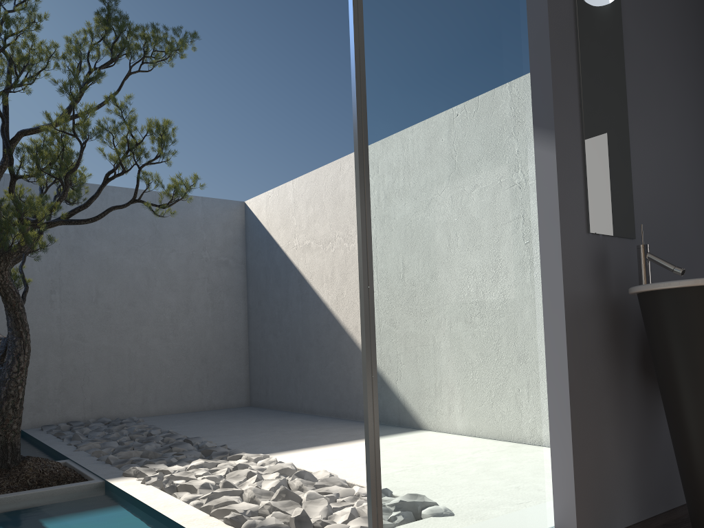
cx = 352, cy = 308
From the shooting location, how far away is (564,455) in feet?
7.72

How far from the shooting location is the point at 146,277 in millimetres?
7387

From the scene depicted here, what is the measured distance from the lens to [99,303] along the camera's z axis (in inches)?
277

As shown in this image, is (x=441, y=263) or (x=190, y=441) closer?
(x=441, y=263)

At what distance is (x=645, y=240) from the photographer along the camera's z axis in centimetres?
275

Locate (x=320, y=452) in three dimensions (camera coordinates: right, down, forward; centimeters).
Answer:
(-24, 107, 448)

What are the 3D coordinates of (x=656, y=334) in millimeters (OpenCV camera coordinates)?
(1123, 97, 2245)

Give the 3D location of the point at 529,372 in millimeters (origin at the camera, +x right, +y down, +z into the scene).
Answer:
(693, 254, 2380)

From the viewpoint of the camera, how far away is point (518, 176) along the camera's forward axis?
2.42 meters

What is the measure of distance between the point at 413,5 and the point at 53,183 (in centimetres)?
340

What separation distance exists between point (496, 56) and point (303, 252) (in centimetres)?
479

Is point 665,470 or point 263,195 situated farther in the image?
point 263,195

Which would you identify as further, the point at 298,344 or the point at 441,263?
the point at 298,344

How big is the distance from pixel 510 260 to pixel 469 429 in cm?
67

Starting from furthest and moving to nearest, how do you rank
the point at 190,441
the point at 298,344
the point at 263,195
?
the point at 263,195 → the point at 298,344 → the point at 190,441

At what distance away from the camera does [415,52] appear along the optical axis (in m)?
2.13

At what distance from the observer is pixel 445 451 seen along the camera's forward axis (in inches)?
82.0

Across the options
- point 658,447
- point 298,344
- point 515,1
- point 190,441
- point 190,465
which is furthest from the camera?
point 298,344

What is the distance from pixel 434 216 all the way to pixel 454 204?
0.38 ft

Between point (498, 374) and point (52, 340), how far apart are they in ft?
19.3

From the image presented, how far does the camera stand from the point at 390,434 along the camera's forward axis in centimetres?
194

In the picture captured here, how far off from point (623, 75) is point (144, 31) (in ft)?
9.31

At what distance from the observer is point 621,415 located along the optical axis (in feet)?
8.33
